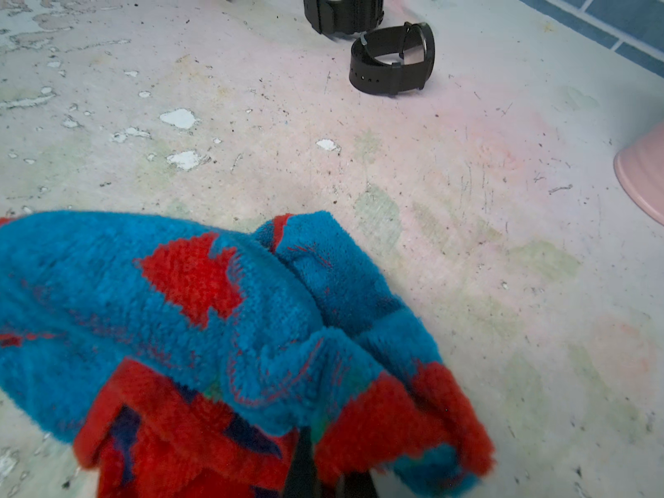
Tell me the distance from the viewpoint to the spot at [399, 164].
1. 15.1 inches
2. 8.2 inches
2. 8.2 inches
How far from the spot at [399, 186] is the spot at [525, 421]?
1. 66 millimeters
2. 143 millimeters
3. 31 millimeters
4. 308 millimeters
2. 143 millimeters
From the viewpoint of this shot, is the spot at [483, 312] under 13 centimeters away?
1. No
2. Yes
1. No
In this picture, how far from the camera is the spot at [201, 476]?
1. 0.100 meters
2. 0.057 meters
1. 0.100 meters
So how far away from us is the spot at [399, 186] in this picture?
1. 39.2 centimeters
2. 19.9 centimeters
2. 19.9 centimeters
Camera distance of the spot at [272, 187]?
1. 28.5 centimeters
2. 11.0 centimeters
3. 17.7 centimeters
3. 17.7 centimeters
